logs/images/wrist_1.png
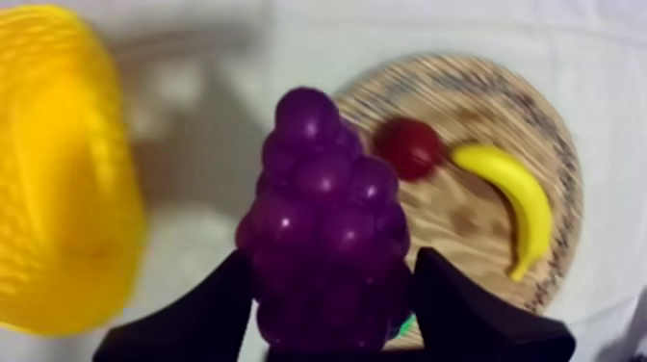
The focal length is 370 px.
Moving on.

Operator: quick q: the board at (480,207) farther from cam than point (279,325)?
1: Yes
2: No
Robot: 1
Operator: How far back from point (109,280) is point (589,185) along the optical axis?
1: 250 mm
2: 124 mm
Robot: 2
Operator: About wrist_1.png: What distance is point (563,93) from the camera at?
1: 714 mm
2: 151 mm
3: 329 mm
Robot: 3
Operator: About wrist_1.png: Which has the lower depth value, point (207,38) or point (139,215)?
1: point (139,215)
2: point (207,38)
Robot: 1
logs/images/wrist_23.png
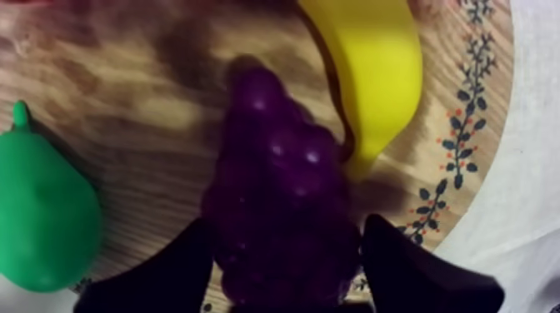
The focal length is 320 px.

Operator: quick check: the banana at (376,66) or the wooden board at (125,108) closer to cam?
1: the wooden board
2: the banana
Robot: 2
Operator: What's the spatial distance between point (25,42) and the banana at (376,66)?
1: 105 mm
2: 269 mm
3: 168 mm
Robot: 3
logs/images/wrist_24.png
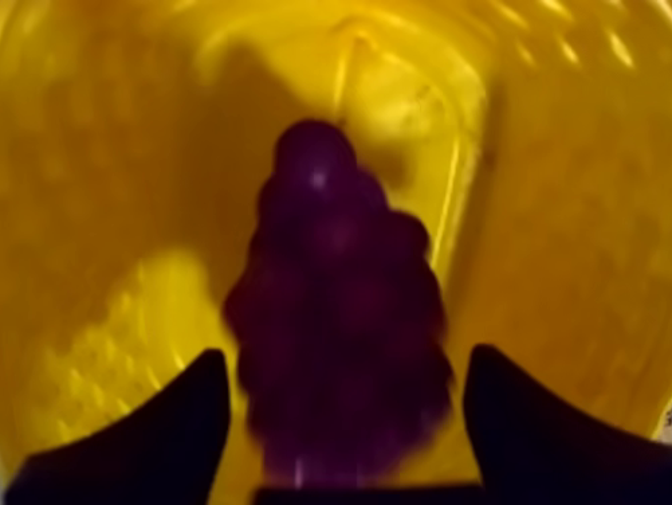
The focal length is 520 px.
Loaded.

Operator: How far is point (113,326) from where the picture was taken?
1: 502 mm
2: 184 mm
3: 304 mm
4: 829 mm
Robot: 2
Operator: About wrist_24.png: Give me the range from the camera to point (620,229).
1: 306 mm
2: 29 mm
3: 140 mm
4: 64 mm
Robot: 3
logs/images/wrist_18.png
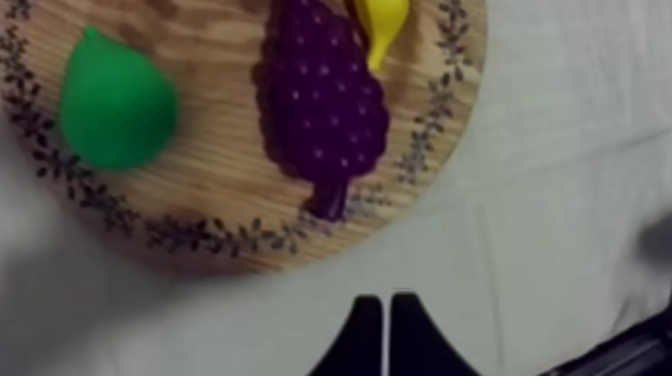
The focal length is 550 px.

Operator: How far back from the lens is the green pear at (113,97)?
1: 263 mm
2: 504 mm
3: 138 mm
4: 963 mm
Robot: 1
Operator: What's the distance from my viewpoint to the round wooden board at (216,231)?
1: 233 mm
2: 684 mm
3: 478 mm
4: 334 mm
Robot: 4
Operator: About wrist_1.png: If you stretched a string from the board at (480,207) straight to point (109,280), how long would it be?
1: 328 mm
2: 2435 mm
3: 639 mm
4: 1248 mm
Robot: 1
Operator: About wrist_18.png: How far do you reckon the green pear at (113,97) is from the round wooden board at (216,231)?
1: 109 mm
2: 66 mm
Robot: 1
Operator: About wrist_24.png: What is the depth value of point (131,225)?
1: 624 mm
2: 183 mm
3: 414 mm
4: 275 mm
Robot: 2
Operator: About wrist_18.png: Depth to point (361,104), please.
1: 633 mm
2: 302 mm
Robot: 2
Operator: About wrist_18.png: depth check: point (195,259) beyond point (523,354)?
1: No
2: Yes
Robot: 1
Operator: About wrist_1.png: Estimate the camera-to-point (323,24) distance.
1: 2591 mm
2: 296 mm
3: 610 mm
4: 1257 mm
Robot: 2
